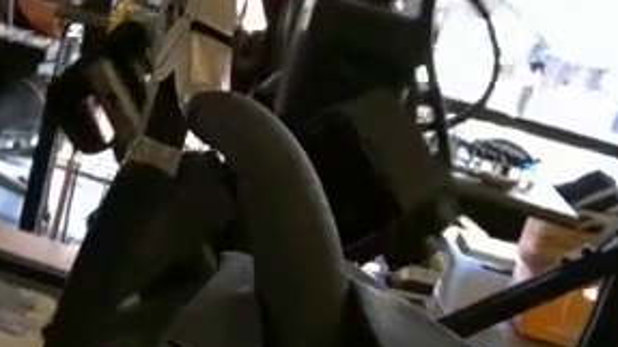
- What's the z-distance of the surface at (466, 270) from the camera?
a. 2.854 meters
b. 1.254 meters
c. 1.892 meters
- a
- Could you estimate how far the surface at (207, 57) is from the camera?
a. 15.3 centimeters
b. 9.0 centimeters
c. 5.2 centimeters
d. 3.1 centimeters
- a
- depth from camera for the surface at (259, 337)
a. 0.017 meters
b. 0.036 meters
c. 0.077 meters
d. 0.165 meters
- c
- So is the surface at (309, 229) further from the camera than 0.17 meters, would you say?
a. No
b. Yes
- a
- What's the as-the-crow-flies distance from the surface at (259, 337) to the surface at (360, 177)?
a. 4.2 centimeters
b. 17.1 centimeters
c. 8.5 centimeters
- b
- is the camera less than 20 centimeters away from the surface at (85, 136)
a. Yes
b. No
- b
